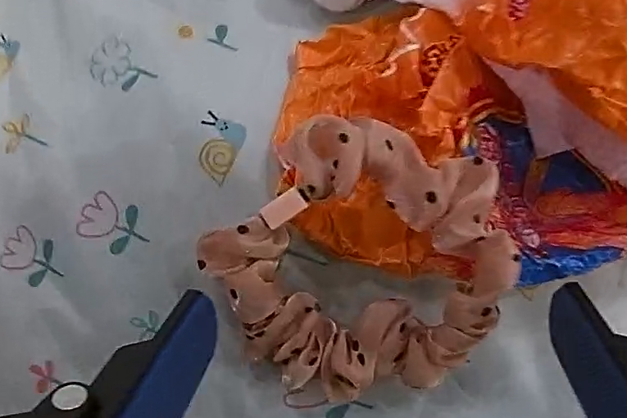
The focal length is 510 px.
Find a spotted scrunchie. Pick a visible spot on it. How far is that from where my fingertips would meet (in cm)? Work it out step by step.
Where the fingertips would meet: at (378, 285), depth ≈ 13.1 cm
Spotted scrunchie: at (448, 199), depth ≈ 11.2 cm
Forward = object depth - fingertip depth = 11.2 - 13.1 = -1.9 cm
Right of the fingertips ≈ 1.6 cm
Down from the fingertips ≈ -2.5 cm
Straight-line distance = √(forward² + right² + down²) = √((-1.9)² + 1.6² + (-2.5)²) = 3.5 cm
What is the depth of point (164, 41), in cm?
15.3
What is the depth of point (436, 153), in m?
0.13
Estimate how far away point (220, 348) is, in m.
0.13
